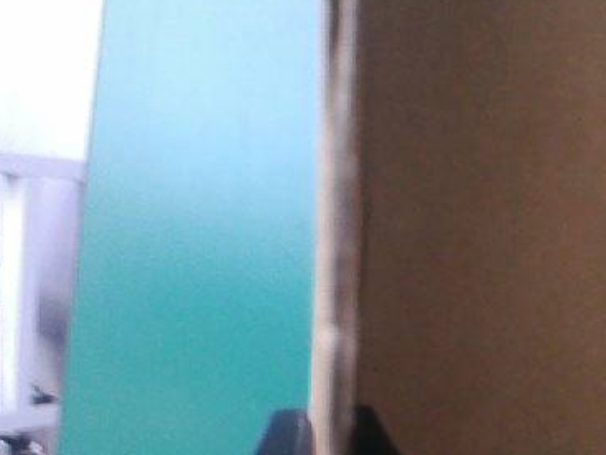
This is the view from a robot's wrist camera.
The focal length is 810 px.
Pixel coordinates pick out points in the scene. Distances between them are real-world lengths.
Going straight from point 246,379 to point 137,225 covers 120 millimetres.
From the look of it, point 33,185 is 1349 millimetres from the camera.
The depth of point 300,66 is 380 millimetres.
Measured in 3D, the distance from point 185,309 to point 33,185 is 997 millimetres.
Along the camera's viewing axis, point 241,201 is 407 millimetres out.
